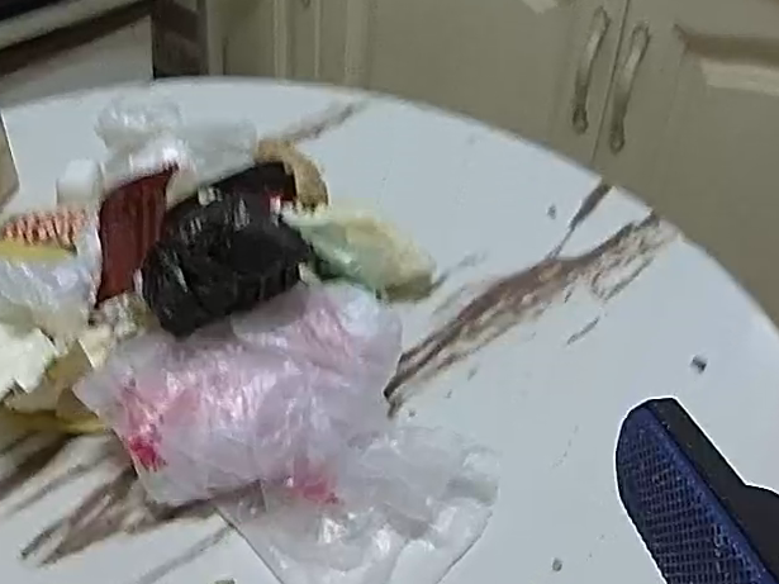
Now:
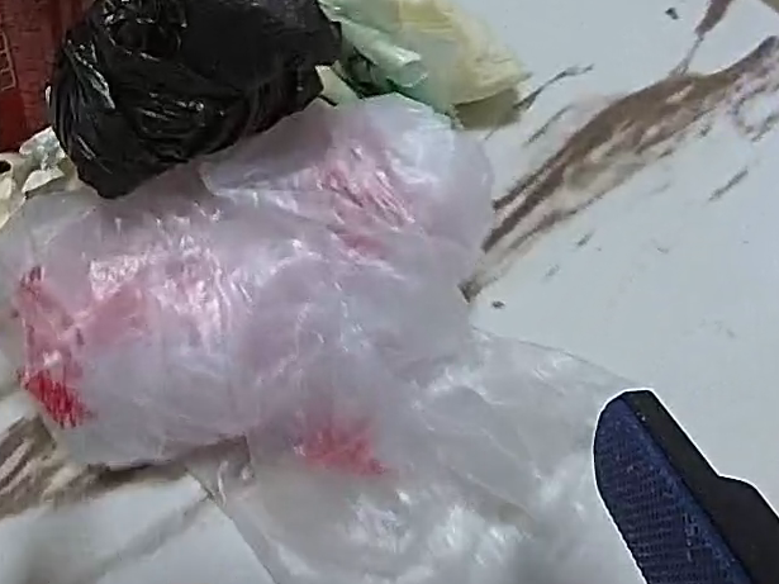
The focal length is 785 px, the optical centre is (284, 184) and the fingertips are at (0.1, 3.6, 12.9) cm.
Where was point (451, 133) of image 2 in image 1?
[377, 303]
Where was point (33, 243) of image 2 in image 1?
[131, 364]
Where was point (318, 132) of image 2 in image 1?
[299, 302]
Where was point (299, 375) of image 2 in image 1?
[288, 440]
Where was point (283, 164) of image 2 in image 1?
[279, 320]
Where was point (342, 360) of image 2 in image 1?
[313, 431]
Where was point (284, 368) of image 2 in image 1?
[279, 435]
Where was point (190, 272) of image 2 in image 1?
[225, 382]
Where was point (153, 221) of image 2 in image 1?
[203, 352]
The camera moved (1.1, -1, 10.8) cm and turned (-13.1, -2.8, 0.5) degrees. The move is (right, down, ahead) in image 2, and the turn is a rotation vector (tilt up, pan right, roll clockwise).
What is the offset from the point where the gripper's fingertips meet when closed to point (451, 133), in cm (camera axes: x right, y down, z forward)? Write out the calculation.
In image 1: (377, 303)
Lens distortion: small
With the camera's turn undone = (377, 303) rotated by (13.1, 2.8, -0.5) degrees = (416, 122)
Disparity in x = 416 − 451 = -35 px
Pixels from centre = 416 − 284 = 132 px
Depth = (focal length × move right − pixels from centre × move ahead) ÷ disparity = (785 × 1.1 − 132 × 10.8) ÷ (-35) = (863.5 − 1425.6) ÷ (-35) = -562.1 ÷ (-35) = 16.1 cm
Right of the camera = (x − centre x) × depth ÷ focal length = (451 − 284) × 16.1 ÷ 785 = 3.4 cm
Down from the camera = (y − centre y) × depth ÷ focal length = (133 − 184) × 16.1 ÷ 785 = -1.0 cm
From the fingertips = (right, down, depth) − fingertips = (3.4, -1.0, 16.1) − (0.1, 3.6, 12.9) = (3.3, -4.6, 3.2) cm
Would closing now pinch that exact spot? no
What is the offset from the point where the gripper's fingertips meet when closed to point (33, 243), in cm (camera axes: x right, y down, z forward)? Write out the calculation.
In image 1: (131, 364)
Lens distortion: small
With the camera's turn undone = (131, 364) rotated by (13.1, 2.8, -0.5) degrees = (175, 182)
Disparity in x = 175 − 33 = 142 px
Pixels from centre = 175 − 284 = -109 px
Depth = (focal length × move right − pixels from centre × move ahead) ÷ disparity = (785 × 1.1 − (-109) × 10.8) ÷ 142 = (863.5 − (-1177.2)) ÷ 142 = 2040.7 ÷ 142 = 14.4 cm
Right of the camera ≈ -4.8 cm
Down from the camera ≈ 1.1 cm
From the fingertips = (right, down, depth) − fingertips = (-4.8, 1.1, 14.4) − (0.1, 3.6, 12.9) = (-4.9, -2.5, 1.5) cm
Would closing now pinch that exact spot? no
